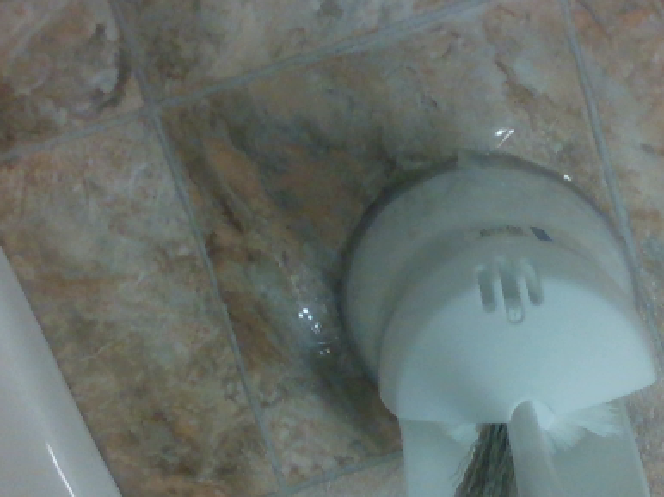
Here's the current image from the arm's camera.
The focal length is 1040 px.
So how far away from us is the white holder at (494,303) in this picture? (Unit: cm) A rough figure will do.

33 cm

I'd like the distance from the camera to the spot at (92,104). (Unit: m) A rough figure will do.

0.50 m

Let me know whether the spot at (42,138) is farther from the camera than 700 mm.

No

